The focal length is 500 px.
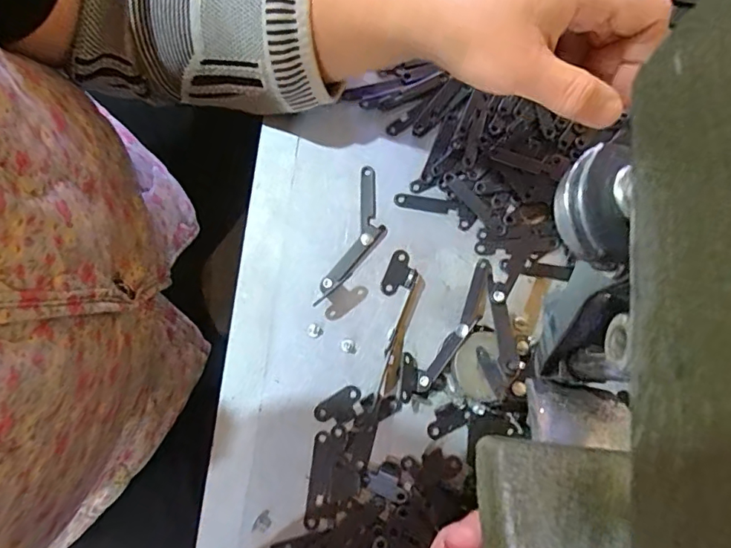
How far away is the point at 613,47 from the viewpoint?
250 mm

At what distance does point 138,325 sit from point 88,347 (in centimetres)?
4.6

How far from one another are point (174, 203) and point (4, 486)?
0.26 metres

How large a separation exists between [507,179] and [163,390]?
0.30 meters

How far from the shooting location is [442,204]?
32.0cm

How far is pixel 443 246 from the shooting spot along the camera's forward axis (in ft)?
1.04

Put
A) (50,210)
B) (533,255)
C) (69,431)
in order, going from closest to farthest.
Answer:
(50,210) → (69,431) → (533,255)

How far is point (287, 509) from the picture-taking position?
0.936 ft

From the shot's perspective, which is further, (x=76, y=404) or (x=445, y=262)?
(x=445, y=262)

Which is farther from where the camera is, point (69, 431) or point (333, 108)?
point (333, 108)

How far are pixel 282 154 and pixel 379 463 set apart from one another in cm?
20.0

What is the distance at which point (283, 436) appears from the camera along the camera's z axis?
0.29 m

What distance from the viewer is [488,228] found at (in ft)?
1.04

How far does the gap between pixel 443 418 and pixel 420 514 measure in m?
0.05

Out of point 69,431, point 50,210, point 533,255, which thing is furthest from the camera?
point 533,255

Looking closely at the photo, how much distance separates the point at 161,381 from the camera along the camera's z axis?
1.278 feet

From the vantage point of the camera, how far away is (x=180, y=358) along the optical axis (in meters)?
0.41

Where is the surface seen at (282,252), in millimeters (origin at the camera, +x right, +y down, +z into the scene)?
(-51, -13, 313)

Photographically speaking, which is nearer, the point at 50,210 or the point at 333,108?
the point at 50,210

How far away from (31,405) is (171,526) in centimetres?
25.8

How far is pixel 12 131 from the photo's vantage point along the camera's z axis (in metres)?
0.22

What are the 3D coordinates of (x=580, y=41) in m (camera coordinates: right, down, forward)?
(0.110, -0.119, 0.258)

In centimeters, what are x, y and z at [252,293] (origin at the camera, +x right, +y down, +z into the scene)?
(-6.9, 1.2, 30.8)
